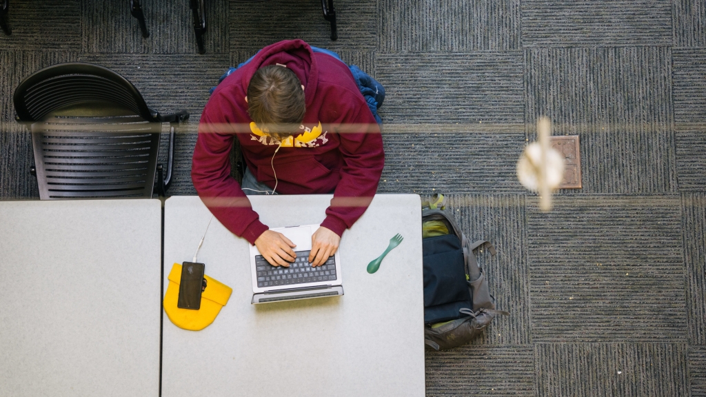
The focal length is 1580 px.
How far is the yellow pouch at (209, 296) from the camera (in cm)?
692.3
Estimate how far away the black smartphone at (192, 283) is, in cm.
691.6
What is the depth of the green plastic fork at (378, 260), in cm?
696.8
